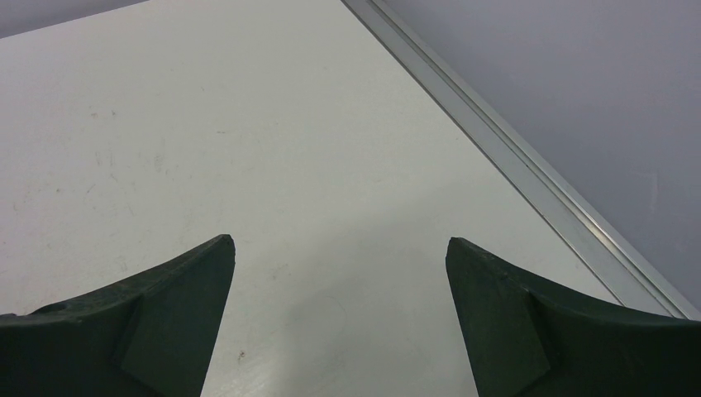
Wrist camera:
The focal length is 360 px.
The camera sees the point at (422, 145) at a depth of 29.4 cm.
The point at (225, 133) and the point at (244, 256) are 11.7 cm apart.
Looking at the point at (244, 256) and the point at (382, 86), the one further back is the point at (382, 86).
